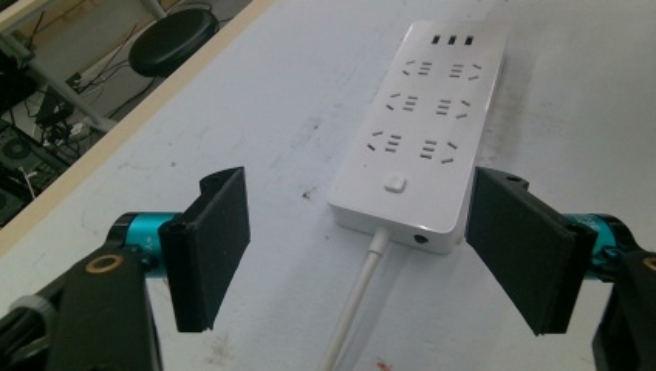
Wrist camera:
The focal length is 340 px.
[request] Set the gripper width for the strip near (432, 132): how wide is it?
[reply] 84 millimeters.
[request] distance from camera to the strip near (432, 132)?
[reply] 241 millimeters.
